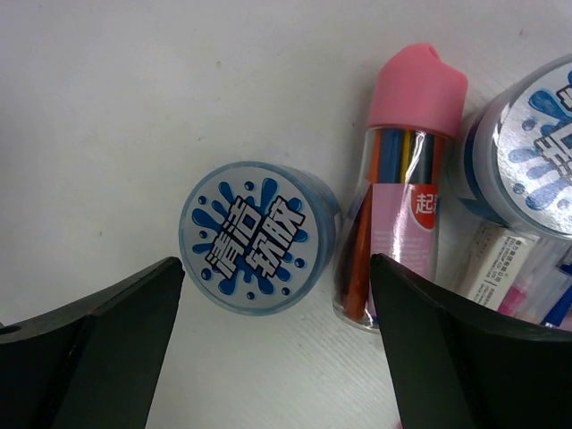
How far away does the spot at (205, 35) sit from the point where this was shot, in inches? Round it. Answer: 8 inches.
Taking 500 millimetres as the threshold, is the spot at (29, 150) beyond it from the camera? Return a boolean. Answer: False
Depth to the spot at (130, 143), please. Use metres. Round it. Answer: 0.23 metres.
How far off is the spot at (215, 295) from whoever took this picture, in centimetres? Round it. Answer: About 15 centimetres.
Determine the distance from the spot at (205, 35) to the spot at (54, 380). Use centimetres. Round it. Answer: roughly 20 centimetres
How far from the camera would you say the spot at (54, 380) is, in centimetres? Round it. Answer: That's 7 centimetres.
